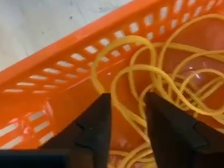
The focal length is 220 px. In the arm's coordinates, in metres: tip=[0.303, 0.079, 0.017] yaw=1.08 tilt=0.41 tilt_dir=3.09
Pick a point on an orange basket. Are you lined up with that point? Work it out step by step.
Orange basket: pixel (18, 110)
Going straight down, the gripper lands at: (136, 100)
Gap right in the picture ≈ -0.059 m
Gap up in the picture ≈ -0.003 m
Picture right, in the arm's axes = (cos(yaw), sin(yaw)) = (cos(1.08), sin(1.08)) = (0.471, 0.882)
Picture up, in the arm's axes = (-sin(yaw), cos(yaw)) = (-0.882, 0.471)
Move = gap right × picture right + gap up × picture up = -0.059 × (0.471, 0.882) + (-0.003) × (-0.882, 0.471) = (-0.025, -0.053) m
Goal = tip + move = (0.303, 0.079) + (-0.025, -0.053) = (0.278, 0.026) m
Length of the move = √((-0.025)² + (-0.053)²) = 0.059 m
Lined up (within 0.02 m)? 0.059 ≥ 0.02, so no
